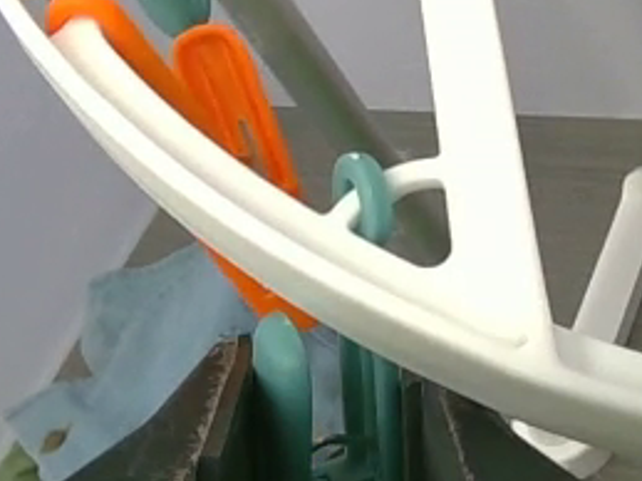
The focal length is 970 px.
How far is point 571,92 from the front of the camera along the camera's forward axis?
0.714m

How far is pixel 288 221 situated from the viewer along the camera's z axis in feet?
0.390

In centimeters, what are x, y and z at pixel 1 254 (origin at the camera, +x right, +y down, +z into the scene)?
(-29.7, 1.3, 91.7)

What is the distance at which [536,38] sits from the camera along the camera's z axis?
2.237ft

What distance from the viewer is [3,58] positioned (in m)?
0.896

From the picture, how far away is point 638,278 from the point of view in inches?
23.73

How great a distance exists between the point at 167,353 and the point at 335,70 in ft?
1.350

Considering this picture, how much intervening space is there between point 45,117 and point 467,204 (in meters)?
0.872

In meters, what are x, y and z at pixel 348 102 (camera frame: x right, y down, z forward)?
(0.011, -0.052, 0.369)

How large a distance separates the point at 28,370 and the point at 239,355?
2.848 ft

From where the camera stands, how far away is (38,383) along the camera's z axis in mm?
956

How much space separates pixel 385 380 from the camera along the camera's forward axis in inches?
5.09

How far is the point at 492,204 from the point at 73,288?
90.5 centimetres

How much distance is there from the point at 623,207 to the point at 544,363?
21.92 inches

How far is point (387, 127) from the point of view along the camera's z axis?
0.842 meters

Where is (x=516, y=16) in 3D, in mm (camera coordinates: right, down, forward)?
(137, -156, 672)

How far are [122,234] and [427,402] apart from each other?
918 millimetres

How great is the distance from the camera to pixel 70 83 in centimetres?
13.8
